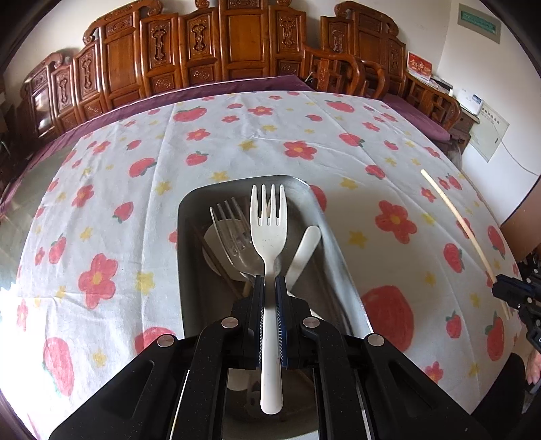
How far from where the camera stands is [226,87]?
0.81 metres

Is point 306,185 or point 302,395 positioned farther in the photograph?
point 306,185

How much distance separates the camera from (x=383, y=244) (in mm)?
222

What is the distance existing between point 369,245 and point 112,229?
32.0 centimetres

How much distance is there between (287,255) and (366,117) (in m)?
0.46

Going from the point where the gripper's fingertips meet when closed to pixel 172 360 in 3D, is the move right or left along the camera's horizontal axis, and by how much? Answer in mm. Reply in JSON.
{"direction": "left", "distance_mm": 35}

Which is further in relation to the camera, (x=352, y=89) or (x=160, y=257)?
(x=352, y=89)

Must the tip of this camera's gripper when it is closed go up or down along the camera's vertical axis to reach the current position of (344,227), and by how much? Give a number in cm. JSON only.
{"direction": "up", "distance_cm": 3.8}

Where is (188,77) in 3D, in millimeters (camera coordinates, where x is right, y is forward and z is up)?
(-440, 833, 824)

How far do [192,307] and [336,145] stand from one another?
0.34m

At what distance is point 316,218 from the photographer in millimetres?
183

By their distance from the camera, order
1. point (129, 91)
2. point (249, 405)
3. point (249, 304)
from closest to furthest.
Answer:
point (249, 304) → point (249, 405) → point (129, 91)

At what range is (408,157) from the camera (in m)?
0.35

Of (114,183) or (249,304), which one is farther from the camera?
(114,183)

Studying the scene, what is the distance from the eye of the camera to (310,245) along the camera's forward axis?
17.6 centimetres

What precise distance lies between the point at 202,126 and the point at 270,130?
0.14 metres

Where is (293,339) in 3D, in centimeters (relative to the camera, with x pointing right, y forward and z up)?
(0.9, 7.2, -4.2)

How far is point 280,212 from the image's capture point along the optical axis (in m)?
0.15

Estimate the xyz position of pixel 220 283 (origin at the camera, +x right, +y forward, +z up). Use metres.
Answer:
(-0.047, 0.187, -0.050)

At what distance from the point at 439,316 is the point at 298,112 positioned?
1.502 ft

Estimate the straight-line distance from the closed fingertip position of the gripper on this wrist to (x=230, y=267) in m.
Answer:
0.05

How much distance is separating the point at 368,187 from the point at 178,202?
264mm

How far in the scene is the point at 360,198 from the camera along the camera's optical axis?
26.3cm

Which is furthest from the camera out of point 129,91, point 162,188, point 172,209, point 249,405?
point 129,91

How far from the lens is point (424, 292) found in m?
0.19

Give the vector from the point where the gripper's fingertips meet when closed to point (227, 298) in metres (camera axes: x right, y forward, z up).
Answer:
(-0.039, 0.049, -0.027)

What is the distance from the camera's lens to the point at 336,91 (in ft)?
2.33
